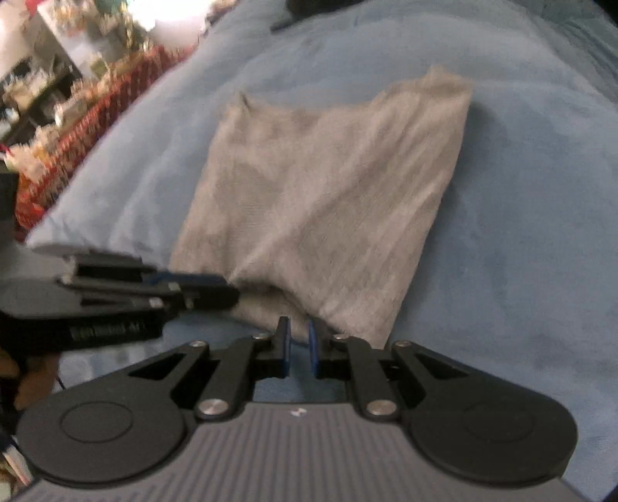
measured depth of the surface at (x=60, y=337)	0.098 m.
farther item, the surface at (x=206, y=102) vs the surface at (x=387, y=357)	The surface at (x=206, y=102).
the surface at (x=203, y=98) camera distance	0.374 m.
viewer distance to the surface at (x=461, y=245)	0.143 m.
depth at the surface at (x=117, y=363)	0.192 m.
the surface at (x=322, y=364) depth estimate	0.091 m.
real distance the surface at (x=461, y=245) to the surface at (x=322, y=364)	0.105 m.
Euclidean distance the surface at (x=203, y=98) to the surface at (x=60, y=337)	0.396 m.
